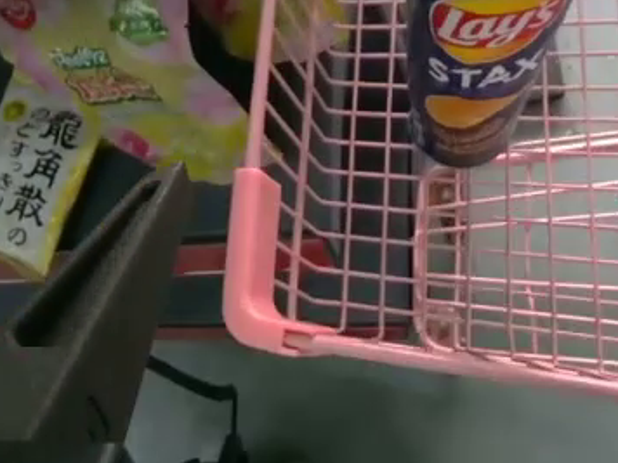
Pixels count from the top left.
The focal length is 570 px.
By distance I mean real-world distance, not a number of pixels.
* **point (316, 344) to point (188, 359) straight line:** 864 millimeters
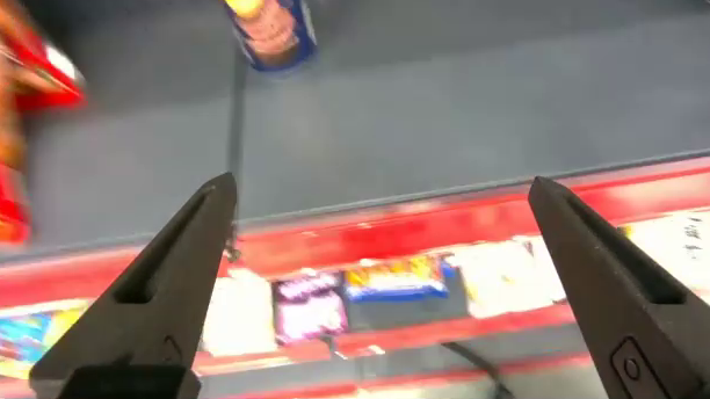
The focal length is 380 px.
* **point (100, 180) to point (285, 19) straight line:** 203 millimeters
